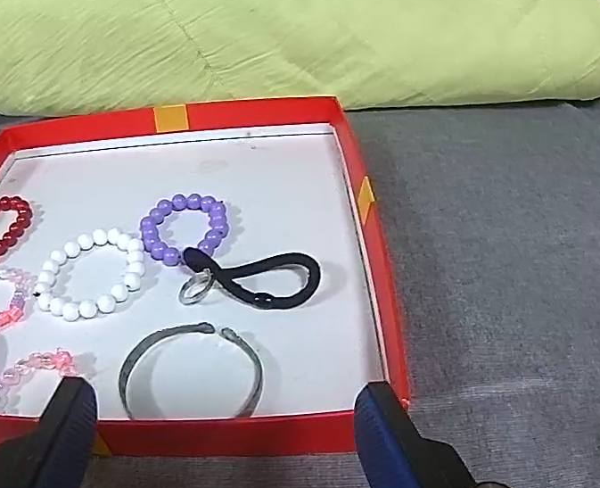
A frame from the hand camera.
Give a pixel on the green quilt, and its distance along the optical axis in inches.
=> column 211, row 27, 17 in
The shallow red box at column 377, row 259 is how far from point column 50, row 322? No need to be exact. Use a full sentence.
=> The distance from point column 50, row 322 to the shallow red box at column 377, row 259 is 7 in.
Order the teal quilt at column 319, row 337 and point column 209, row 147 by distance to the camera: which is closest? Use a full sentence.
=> I'd need a view that shows the teal quilt, and this one doesn't.
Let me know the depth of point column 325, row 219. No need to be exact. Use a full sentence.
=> Point column 325, row 219 sits 13 in from the camera.
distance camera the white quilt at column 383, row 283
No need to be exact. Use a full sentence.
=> I can't answer that: there isn't a white quilt in the photo.
